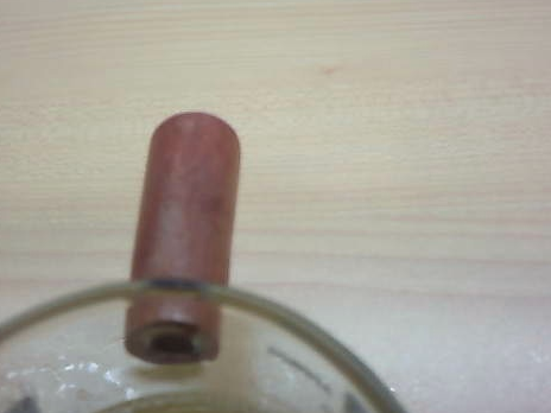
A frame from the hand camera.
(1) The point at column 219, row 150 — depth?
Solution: It's about 9.5 cm away.
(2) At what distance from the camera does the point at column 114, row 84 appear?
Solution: The camera is 18.9 cm from the point at column 114, row 84.
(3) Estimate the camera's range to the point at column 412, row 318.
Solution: 12.3 cm, roughly.
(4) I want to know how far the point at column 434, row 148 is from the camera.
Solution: Roughly 16.0 cm from the viewpoint.
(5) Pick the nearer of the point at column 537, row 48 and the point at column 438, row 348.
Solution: Going with the point at column 438, row 348.
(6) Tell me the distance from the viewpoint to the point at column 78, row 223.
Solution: It's about 14.5 cm away.
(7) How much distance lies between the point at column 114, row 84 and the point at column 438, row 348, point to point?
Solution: It comes to 13.7 cm.
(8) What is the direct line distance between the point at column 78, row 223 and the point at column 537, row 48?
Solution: 16.3 cm or so.
